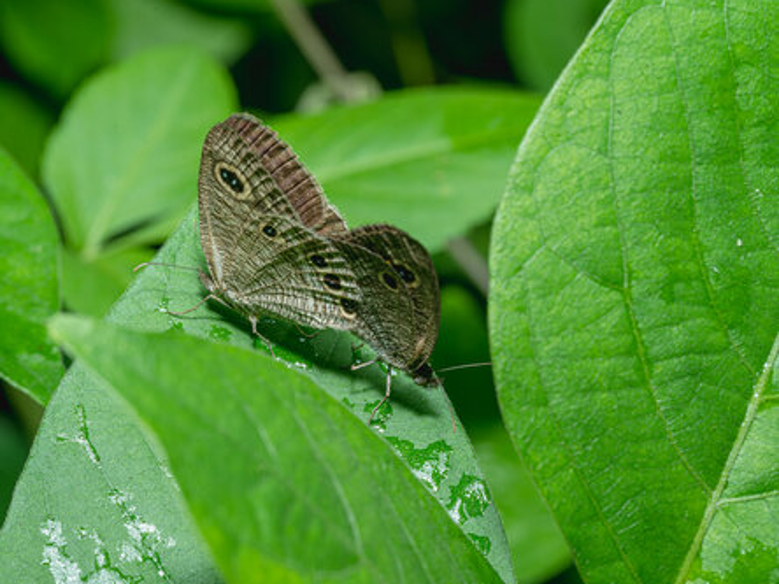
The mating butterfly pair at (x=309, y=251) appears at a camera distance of 18 centimetres.
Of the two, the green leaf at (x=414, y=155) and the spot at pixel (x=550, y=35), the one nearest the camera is the green leaf at (x=414, y=155).
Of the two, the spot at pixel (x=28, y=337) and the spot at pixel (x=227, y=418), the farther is the spot at pixel (x=28, y=337).
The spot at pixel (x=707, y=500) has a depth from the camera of 15 centimetres.
